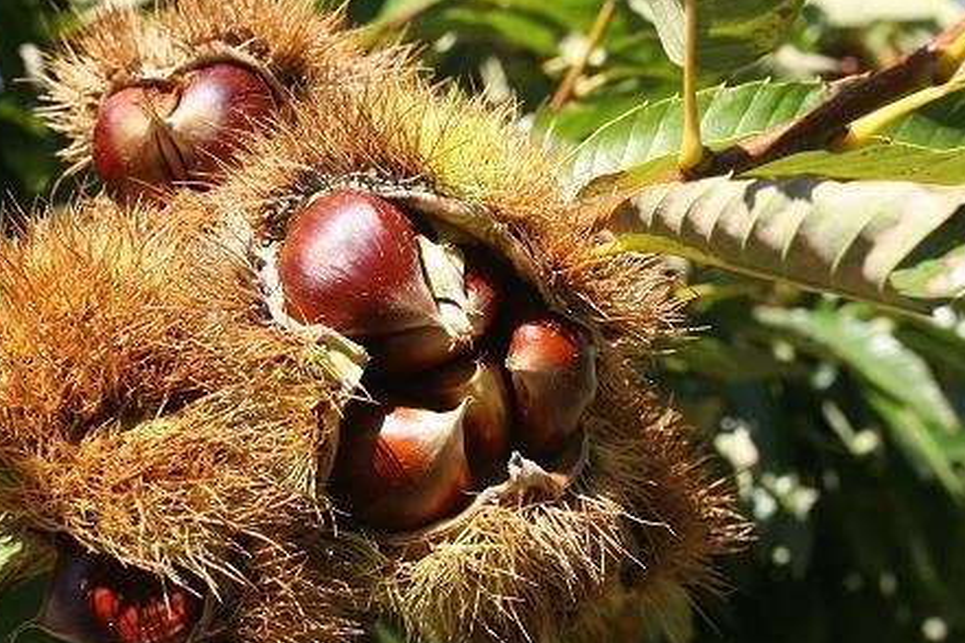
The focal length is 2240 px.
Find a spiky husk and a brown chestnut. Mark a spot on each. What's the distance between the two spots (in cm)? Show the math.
Spiky husk: at (626, 423), depth ~ 36.2 cm
Brown chestnut: at (178, 127), depth ~ 39.0 cm
Difference in the image plane ~ 9.1 cm
Depth difference = 39.0 - 36.2 = 2.8 cm
Total distance = sqrt(difference in the image plane**2 + depth difference**2) = sqrt(9.1**2 + 2.8**2) = 9.5 cm
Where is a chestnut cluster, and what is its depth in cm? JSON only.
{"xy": [309, 375], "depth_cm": 33.8}
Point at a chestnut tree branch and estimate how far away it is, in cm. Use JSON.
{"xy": [834, 106], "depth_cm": 35.6}
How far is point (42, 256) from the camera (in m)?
0.34
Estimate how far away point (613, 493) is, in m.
0.35
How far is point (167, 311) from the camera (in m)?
0.34
